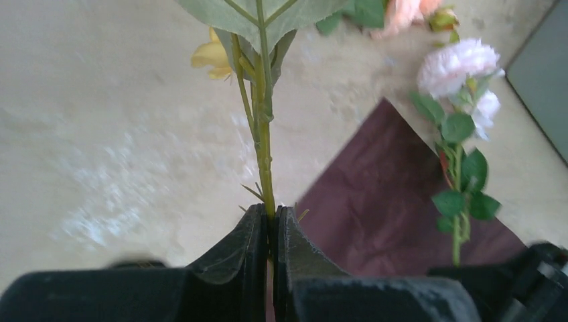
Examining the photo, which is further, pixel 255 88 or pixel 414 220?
pixel 414 220

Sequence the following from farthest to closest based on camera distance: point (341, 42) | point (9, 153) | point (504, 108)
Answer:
point (504, 108) → point (341, 42) → point (9, 153)

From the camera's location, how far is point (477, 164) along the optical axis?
0.323 metres

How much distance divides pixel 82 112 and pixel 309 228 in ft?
0.902

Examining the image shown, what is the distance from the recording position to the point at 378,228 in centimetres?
37.9

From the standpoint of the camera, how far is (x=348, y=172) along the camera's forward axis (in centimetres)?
36.5

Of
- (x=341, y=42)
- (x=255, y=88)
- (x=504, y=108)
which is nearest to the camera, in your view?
(x=255, y=88)

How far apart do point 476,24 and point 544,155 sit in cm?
23.7

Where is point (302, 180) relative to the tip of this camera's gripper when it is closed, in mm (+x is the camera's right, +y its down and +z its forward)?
(25, -2, 202)

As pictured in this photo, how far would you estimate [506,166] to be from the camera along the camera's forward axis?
436 mm

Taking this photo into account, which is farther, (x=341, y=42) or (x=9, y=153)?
(x=341, y=42)

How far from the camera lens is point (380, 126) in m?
0.374

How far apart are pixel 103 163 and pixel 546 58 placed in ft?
1.799

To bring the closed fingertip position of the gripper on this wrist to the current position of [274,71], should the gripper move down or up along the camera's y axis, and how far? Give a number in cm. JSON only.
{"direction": "up", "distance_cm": 5.7}

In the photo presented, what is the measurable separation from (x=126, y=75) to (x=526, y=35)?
1.829 feet

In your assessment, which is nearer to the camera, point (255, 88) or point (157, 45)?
point (255, 88)

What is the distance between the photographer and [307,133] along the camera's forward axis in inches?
13.79

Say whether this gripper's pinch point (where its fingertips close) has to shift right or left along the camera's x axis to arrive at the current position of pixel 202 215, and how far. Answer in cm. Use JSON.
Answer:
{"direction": "left", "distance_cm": 8.7}

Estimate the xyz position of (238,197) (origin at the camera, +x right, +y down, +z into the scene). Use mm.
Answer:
(-56, 40, 331)

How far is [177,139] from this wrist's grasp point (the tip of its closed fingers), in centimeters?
20.3

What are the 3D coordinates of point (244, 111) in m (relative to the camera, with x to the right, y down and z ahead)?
(-0.049, -0.058, 0.328)

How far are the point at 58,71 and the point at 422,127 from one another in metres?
0.426

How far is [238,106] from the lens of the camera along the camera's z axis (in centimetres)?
32.6

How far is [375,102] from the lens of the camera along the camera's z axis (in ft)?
1.220

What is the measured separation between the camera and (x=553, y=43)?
38.2cm

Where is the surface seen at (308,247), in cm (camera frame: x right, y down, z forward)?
(0.6, 2.6, 8.8)

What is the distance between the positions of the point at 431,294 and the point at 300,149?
31.9 centimetres
